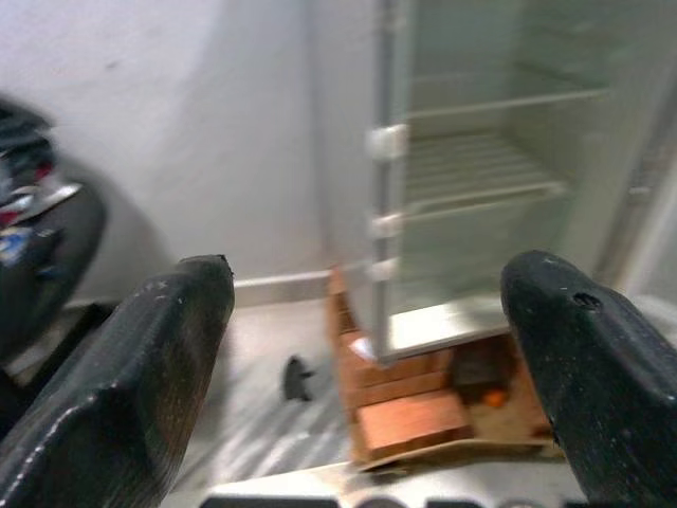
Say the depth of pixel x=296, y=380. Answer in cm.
101 cm.
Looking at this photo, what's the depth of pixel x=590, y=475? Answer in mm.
71 mm.
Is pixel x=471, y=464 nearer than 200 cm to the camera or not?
Yep.
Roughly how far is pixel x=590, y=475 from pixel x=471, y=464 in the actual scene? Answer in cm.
90 cm.
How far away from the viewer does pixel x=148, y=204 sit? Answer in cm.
100 cm.
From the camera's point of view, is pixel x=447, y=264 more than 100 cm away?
Nope.
